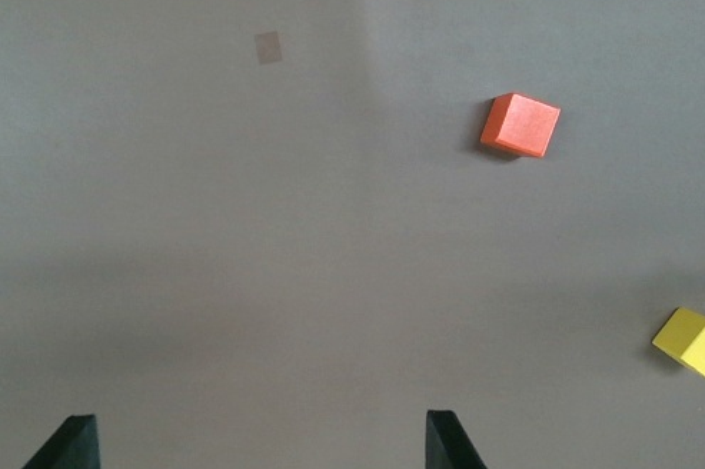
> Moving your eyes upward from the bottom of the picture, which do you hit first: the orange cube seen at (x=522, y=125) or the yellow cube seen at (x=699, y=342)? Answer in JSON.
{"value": "the yellow cube"}
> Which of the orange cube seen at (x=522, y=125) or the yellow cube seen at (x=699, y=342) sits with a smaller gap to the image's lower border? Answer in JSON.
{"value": "the yellow cube"}
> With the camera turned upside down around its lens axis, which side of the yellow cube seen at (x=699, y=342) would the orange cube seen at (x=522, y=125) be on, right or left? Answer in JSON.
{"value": "right"}
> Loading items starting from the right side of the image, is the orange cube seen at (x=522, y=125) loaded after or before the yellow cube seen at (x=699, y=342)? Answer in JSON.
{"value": "after"}
